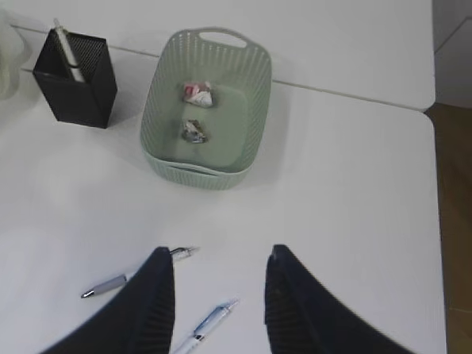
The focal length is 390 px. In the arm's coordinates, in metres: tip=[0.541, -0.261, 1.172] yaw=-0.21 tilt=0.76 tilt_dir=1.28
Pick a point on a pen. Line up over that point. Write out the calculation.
Pen: at (181, 253)
Going straight down, the gripper lands at: (187, 296)
Error right in the picture: about -0.010 m
Error up in the picture: about 0.053 m
Picture right, in the arm's axes = (cos(yaw), sin(yaw)) = (cos(-0.21), sin(-0.21)) = (0.978, -0.208)
Picture up, in the arm's axes = (-sin(yaw), cos(yaw)) = (0.208, 0.978)
Move = error right * picture right + error up * picture up = -0.010 * (0.978, -0.208) + 0.053 * (0.208, 0.978) = (0.001, 0.054) m
Target = tip + move = (0.541, -0.261) + (0.001, 0.054) = (0.542, -0.207) m
Distance to move = sqrt(0.001^2 + 0.054^2) = 0.054 m
Lined up to begin with (within 0.02 m)? 0.054 >= 0.02, so no
